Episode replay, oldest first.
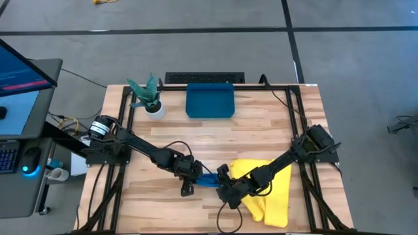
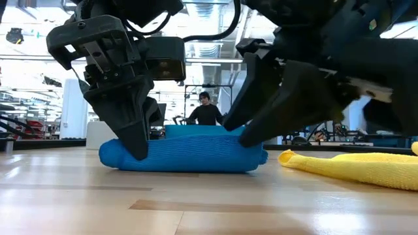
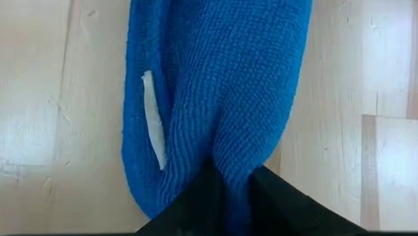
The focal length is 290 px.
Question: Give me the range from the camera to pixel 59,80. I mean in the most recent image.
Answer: Looks like 3.9 in.

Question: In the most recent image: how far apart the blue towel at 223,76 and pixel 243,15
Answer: Approximately 0.8 in.

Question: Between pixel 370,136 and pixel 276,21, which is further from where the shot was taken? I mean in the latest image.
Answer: Pixel 370,136, I'd say.

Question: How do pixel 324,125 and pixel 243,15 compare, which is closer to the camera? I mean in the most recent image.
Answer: Pixel 243,15 is closer to the camera.

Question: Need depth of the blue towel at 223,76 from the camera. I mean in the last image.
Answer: Depth: 3.6 in.

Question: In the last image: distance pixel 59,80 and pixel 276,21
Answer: About 3.0 in.

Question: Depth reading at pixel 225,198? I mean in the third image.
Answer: I'd estimate 3.4 in.

